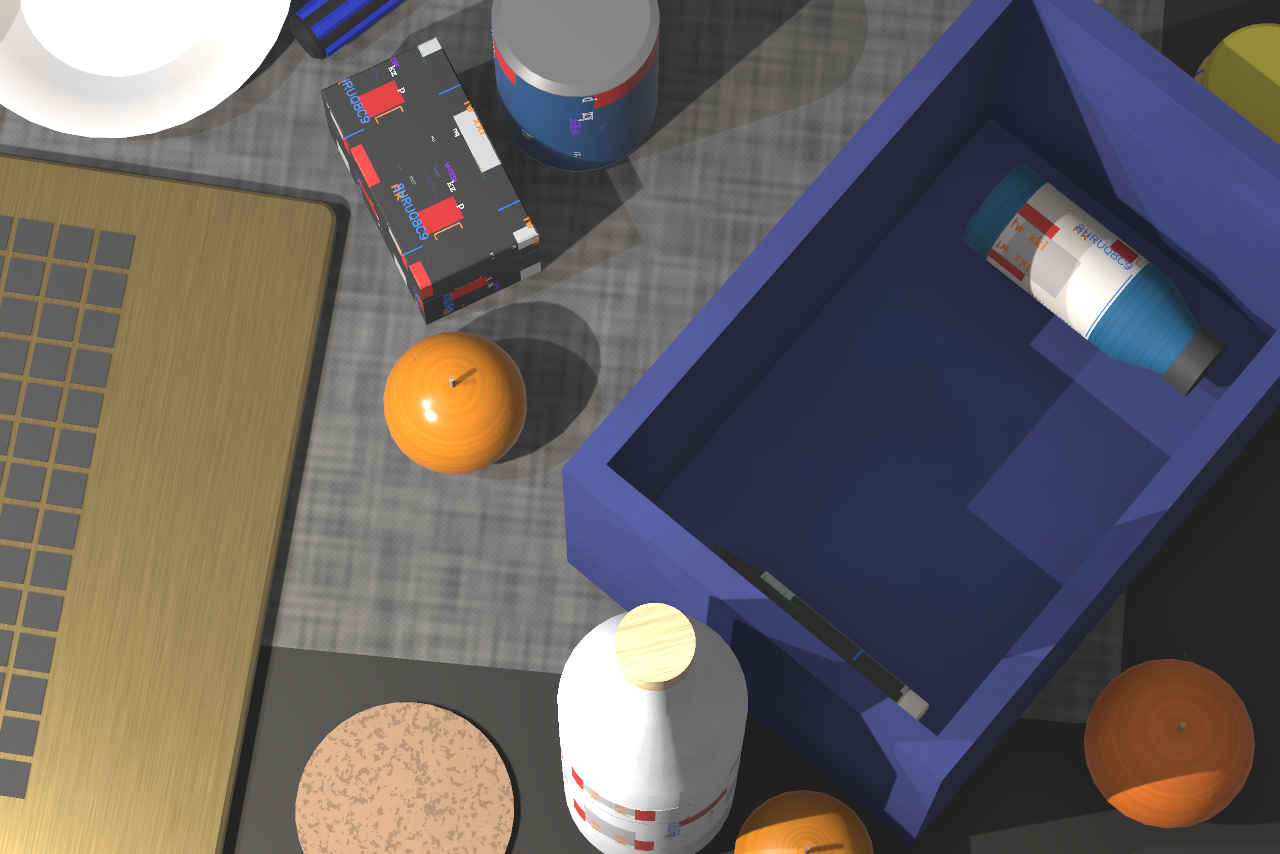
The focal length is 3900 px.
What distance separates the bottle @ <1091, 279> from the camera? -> approximately 1.74 meters
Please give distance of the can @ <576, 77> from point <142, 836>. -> approximately 0.38 meters
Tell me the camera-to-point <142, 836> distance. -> approximately 1.71 meters
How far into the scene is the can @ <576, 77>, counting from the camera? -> approximately 1.70 meters
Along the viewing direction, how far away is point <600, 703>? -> approximately 1.52 meters
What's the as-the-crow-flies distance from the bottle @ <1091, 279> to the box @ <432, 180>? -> approximately 0.30 meters
